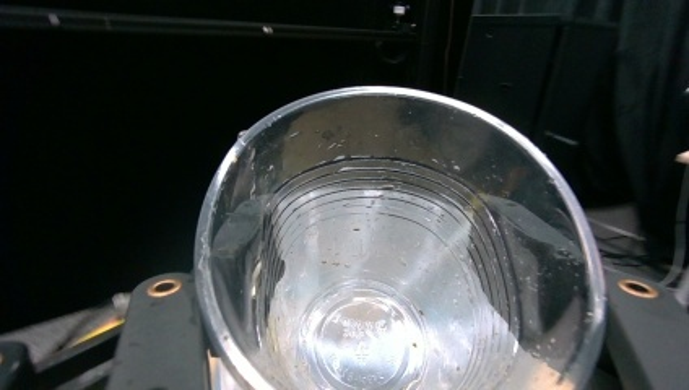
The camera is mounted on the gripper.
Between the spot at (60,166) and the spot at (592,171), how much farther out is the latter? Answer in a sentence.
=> The depth of the spot at (592,171) exceeds that of the spot at (60,166) by 3.3 feet.
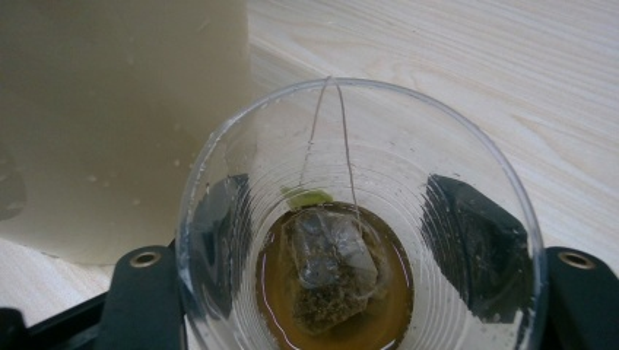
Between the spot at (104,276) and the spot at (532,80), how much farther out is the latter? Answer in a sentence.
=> The depth of the spot at (532,80) exceeds that of the spot at (104,276) by 0.2 feet.
